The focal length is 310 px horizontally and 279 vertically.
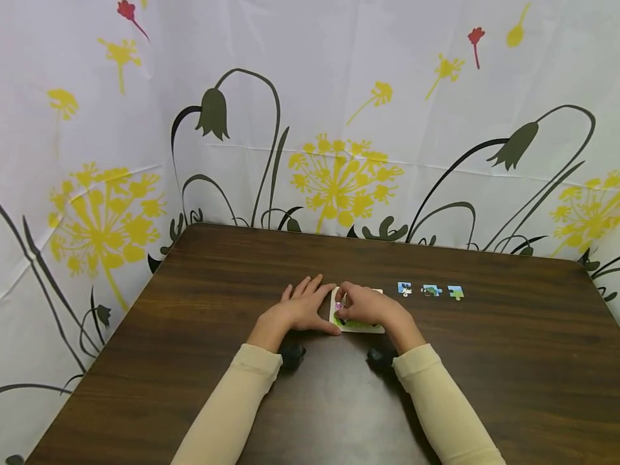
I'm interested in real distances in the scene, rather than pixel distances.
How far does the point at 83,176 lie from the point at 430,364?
647 mm

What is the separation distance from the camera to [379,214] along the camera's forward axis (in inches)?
29.95

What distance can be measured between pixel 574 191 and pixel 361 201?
1.551 ft

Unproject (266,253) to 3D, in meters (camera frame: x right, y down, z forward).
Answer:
(-0.101, 0.055, 0.770)

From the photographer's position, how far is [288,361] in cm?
53.8

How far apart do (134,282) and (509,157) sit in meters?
0.839

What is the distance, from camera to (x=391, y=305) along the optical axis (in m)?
0.533

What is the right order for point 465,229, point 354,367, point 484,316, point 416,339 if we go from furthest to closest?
point 465,229 > point 484,316 > point 354,367 > point 416,339

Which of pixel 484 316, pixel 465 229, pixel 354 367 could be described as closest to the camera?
pixel 354 367

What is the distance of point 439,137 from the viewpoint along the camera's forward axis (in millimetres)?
612

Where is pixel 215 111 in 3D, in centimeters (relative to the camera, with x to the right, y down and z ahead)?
(-18.1, -26.0, 63.8)

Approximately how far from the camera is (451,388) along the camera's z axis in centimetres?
44.2

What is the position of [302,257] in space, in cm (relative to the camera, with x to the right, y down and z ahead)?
(-1.7, 6.5, 76.1)

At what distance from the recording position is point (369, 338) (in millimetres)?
606

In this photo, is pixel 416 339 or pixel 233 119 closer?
pixel 416 339

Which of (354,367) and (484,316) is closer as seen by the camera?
(354,367)

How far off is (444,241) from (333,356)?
0.430m

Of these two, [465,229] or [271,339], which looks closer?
[271,339]

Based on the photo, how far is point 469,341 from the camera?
1.925 feet

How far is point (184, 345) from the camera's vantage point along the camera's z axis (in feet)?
1.984

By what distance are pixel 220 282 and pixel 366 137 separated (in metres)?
0.459

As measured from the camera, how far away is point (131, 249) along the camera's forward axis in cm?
68.6

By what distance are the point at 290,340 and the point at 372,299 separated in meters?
0.169
